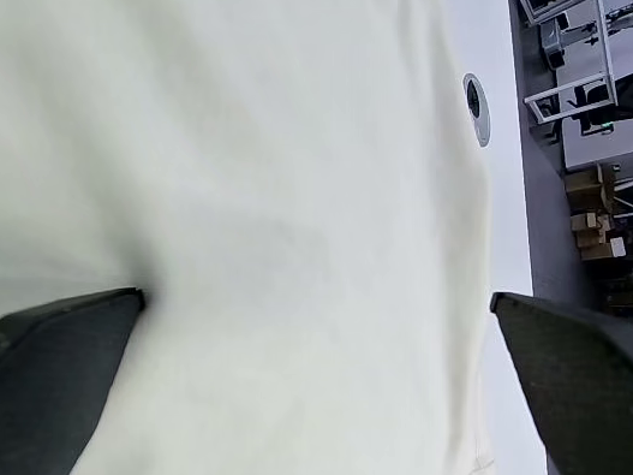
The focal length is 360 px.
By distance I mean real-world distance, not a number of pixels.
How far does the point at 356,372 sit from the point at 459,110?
0.647 feet

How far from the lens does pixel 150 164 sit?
0.098m

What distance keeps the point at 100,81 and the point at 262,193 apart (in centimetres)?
5.1

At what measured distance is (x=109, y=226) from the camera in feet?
0.300

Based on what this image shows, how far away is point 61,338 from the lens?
6.6 cm

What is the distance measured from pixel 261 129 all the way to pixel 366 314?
0.089 m

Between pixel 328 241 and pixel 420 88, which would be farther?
pixel 420 88

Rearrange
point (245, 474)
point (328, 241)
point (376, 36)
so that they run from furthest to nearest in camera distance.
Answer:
point (376, 36)
point (328, 241)
point (245, 474)

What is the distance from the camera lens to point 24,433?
2.34 inches

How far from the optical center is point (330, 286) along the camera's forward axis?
0.144m

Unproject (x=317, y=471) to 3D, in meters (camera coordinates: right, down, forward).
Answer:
(0.000, 0.085, 0.125)

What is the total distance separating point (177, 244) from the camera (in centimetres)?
10.0

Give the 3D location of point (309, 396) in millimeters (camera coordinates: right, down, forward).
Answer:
(-3, 58, 128)

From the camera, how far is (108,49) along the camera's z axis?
9.7cm

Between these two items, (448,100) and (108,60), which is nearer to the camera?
(108,60)

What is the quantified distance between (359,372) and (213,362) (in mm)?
72

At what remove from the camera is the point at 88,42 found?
0.308ft

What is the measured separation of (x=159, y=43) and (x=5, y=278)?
0.072 meters

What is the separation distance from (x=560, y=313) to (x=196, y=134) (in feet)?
0.333

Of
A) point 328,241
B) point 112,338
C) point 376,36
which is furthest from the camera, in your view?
point 376,36

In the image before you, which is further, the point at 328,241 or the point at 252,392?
the point at 328,241

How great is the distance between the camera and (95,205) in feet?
0.296

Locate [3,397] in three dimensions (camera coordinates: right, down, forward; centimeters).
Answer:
(-5.0, 2.5, 5.6)
